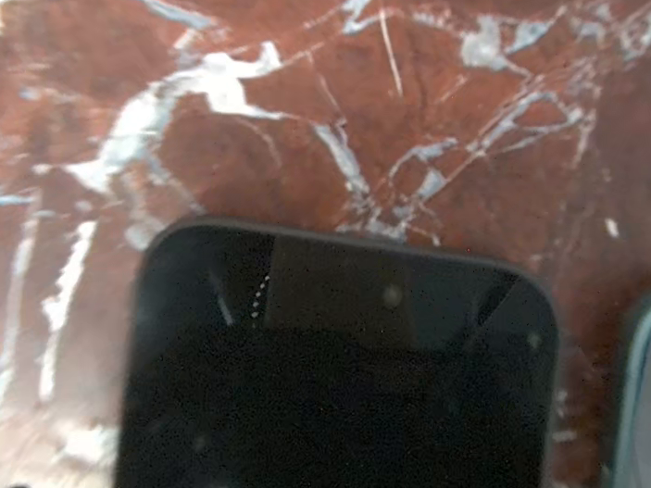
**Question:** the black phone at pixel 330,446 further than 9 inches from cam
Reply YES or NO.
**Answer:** NO

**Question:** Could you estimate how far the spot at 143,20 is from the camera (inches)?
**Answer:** 4.3 inches

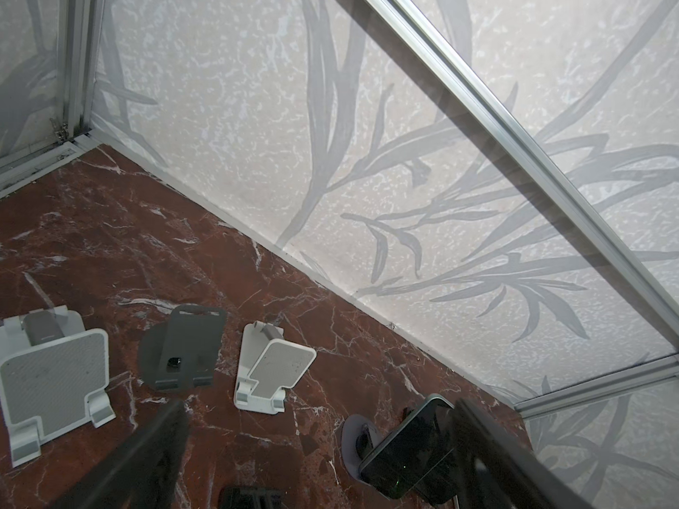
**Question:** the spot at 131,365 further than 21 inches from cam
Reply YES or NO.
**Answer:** NO

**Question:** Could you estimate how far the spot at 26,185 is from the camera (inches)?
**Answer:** 13.0 inches

